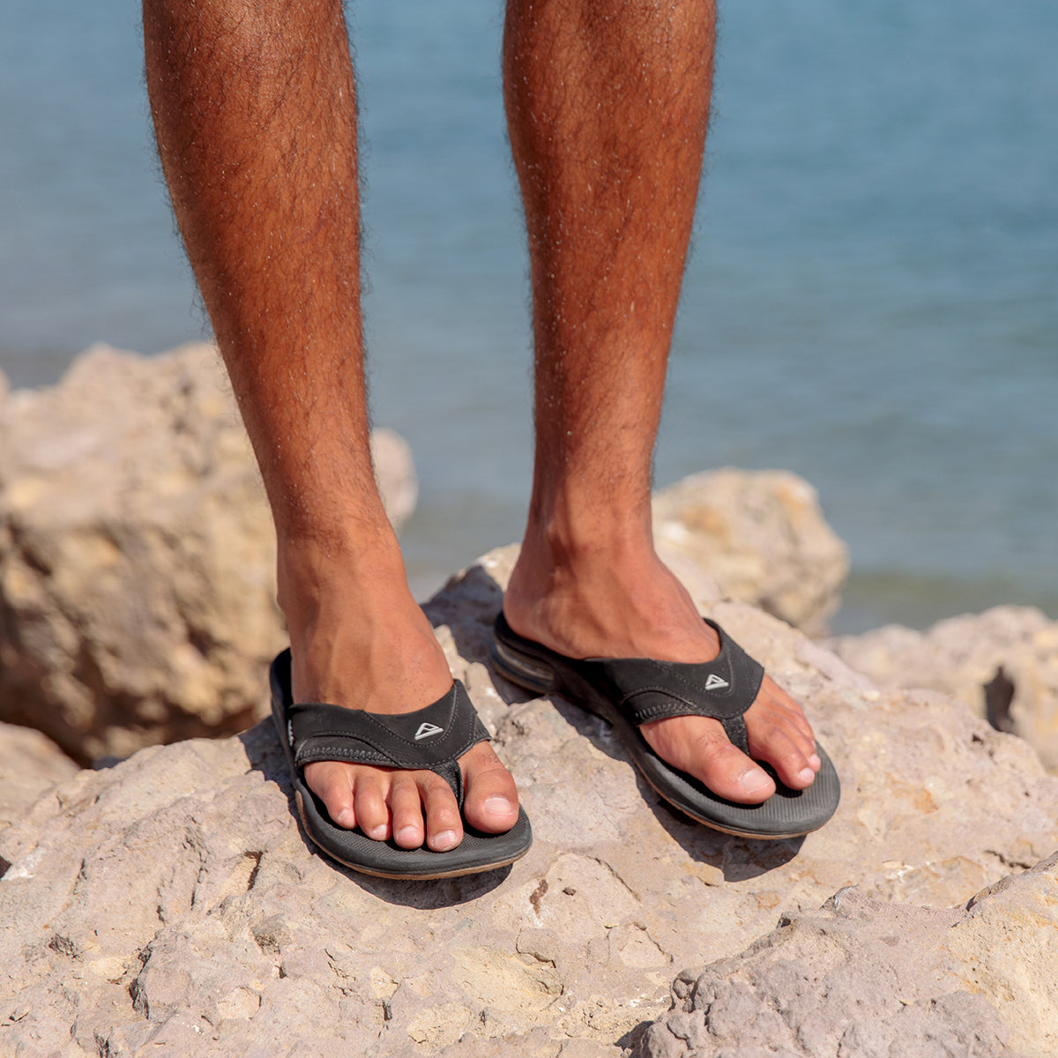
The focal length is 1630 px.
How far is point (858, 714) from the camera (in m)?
0.990
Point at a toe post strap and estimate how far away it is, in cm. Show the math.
Position in the image: (388, 735)
Edge pixels: (286, 733), (488, 737)
Span in the image = sqrt((488 - 286)**2 + (737 - 733)**2) = 202 px
Actual span ~ 10.8 cm
Depth = focal length * actual span / span in the image = 1630 * 10.8 / 202 = 87.1 cm
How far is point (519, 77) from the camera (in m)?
0.894
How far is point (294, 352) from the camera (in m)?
0.851
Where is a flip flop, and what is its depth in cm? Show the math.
Position in the image: (673, 698)
Edge pixels: (498, 622), (831, 813)
Span in the image = sqrt((831 - 498)**2 + (813 - 622)**2) = 384 px
Actual span ~ 21.4 cm
Depth = focal length * actual span / span in the image = 1630 * 21.4 / 384 = 90.8 cm
